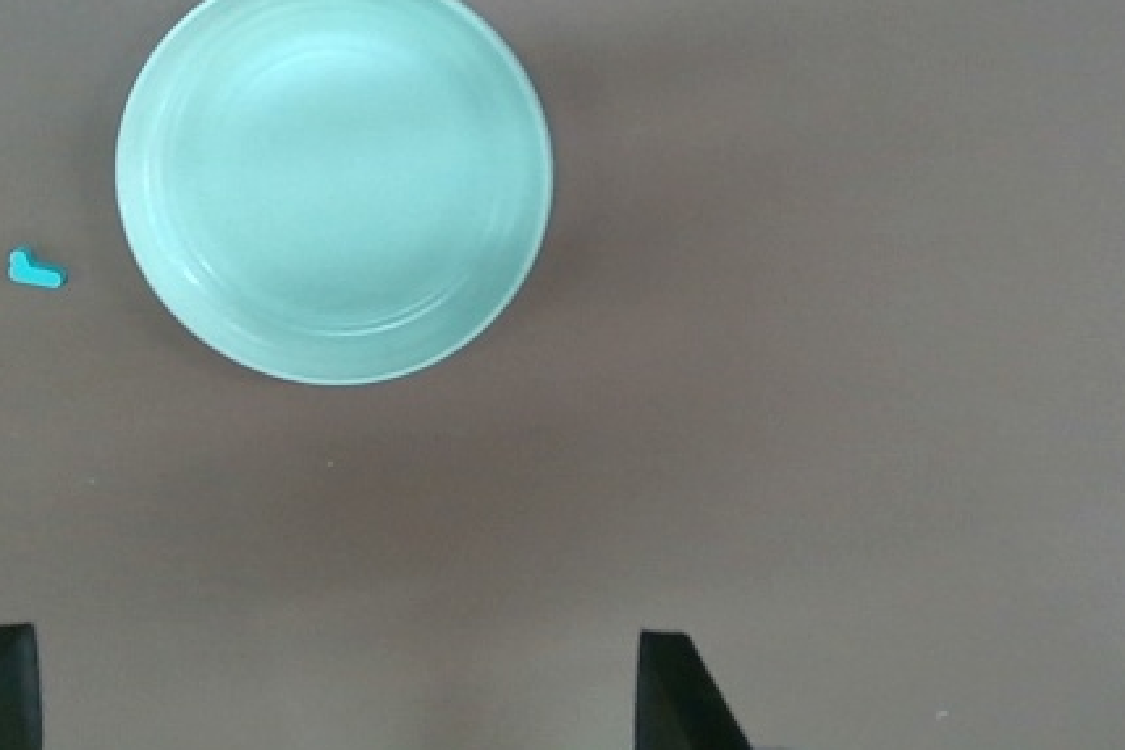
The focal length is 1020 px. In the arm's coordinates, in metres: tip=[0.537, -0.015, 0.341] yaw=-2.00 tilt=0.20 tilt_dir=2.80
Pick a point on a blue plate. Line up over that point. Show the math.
Blue plate: at (336, 166)
Spot straight below the gripper: (373, 193)
Error right in the picture ≈ -0.017 m
Error up in the picture ≈ 0.013 m
Picture right, in the arm's axes = (cos(yaw), sin(yaw)) = (cos(-2.00), sin(-2.00)) = (-0.416, -0.909)
Picture up, in the arm's axes = (-sin(yaw), cos(yaw)) = (0.909, -0.416)
Move = error right · picture right + error up · picture up = -0.017 · (-0.416, -0.909) + 0.013 · (0.909, -0.416) = (0.019, 0.010) m
New position = tip + move = (0.537, -0.015) + (0.019, 0.010) = (0.556, -0.005) m
Length of the move = √(0.019² + 0.010²) = 0.021 m
Already lined up (within 0.02 m)? 0.021 ≥ 0.02, so no
